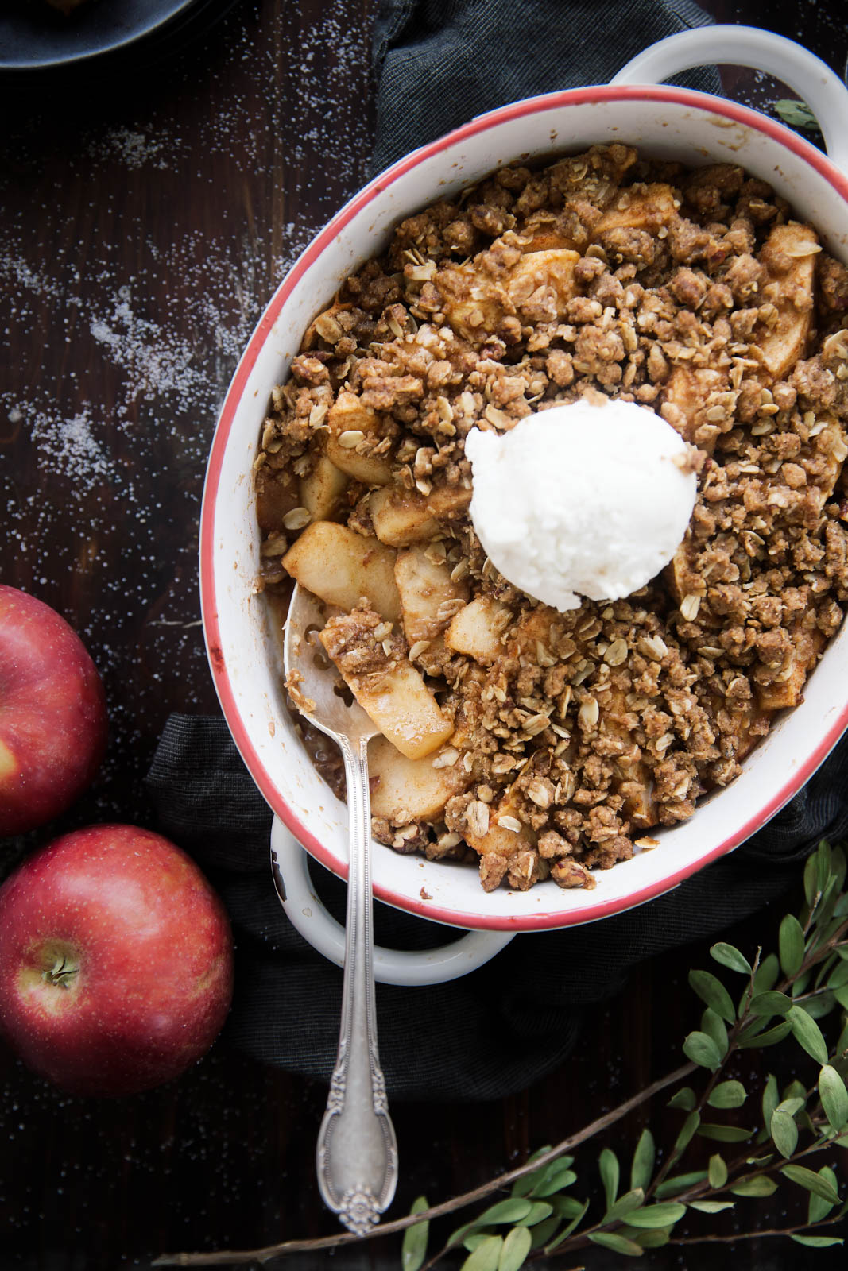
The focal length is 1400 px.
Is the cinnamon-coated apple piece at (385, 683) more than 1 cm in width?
yes
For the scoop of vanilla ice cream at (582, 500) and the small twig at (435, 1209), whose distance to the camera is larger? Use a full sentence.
Of the pair the scoop of vanilla ice cream at (582, 500) and the small twig at (435, 1209), the one farther out is the small twig.
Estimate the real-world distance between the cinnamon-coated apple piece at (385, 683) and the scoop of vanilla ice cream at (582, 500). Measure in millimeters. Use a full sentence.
The scoop of vanilla ice cream at (582, 500) lies at a distance from the cinnamon-coated apple piece at (385, 683) of about 85 mm.
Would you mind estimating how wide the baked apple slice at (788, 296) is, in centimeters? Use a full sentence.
From the image, the width of the baked apple slice at (788, 296) is estimated at 1.6 cm.
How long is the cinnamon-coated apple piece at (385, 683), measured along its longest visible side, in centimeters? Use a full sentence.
Tip to tip, the cinnamon-coated apple piece at (385, 683) measures about 5.1 cm.
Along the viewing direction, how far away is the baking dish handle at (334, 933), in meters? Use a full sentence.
Looking through the camera, the baking dish handle at (334, 933) is about 0.452 m away.
